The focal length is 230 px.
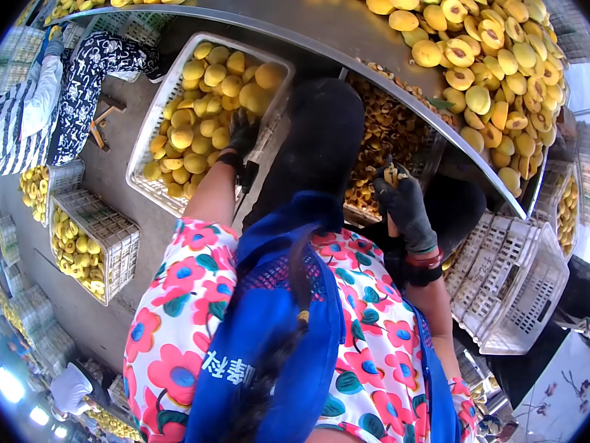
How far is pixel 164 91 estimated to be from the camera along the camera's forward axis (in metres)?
0.51

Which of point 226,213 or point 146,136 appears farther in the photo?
point 146,136

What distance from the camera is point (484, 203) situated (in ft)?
1.23

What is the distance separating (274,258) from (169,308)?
0.477ft

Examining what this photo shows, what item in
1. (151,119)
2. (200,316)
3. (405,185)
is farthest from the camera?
(151,119)

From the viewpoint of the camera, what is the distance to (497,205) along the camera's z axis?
751 millimetres

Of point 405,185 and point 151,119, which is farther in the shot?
point 151,119

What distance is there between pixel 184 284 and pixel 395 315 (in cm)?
24.5

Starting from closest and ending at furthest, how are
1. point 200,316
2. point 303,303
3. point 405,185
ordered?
point 200,316 → point 303,303 → point 405,185

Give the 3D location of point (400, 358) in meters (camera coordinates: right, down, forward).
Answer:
(0.111, 0.146, 0.190)

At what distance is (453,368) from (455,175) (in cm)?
90.8

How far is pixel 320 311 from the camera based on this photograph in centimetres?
21.0

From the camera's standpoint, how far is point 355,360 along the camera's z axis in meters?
0.18

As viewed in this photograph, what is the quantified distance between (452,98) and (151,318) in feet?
2.01

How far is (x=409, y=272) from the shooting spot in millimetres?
341

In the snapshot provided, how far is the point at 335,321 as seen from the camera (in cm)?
19.7

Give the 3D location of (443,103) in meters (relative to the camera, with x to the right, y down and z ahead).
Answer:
(0.325, -0.259, 0.371)

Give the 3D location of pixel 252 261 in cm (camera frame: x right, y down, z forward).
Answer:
(-5.8, 5.3, 29.8)

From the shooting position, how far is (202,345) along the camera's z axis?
138mm

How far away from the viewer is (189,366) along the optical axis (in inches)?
4.80

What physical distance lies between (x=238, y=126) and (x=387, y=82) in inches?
14.57

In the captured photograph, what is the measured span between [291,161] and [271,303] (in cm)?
25.3

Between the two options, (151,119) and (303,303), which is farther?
(151,119)
